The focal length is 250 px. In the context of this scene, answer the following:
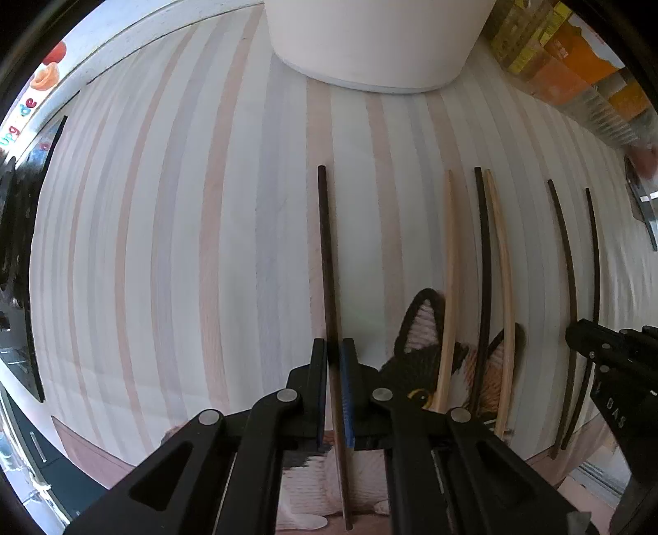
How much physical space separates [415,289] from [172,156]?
0.170 m

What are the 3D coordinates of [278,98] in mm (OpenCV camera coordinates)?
(-34, -114, 127)

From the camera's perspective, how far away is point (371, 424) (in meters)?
0.065

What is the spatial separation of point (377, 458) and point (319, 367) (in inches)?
3.15

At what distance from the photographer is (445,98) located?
4.97 inches

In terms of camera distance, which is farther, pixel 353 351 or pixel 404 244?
pixel 404 244

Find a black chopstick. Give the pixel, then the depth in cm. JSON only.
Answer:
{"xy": [485, 263], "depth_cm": 12.4}

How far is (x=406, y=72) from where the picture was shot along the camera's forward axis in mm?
102

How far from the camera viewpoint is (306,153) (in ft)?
0.411

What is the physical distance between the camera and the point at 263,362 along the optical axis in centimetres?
12.1

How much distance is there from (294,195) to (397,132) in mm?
71

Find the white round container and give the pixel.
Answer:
(370, 41)

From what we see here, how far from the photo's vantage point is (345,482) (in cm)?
11.6

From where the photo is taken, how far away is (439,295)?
12.4 centimetres

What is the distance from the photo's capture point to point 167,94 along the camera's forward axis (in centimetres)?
12.8

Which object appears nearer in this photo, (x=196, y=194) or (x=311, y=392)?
(x=311, y=392)

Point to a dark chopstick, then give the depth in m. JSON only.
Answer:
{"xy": [326, 255], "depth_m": 0.123}

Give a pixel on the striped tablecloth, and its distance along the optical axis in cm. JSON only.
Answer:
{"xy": [164, 246], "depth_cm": 12.4}

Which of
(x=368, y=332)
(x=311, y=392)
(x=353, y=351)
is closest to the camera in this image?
(x=311, y=392)

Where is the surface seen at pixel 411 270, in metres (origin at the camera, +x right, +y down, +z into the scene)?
(0.040, -0.004, 0.123)

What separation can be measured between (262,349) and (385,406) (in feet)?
0.242

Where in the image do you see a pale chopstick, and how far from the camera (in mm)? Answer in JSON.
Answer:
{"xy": [451, 263], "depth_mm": 121}
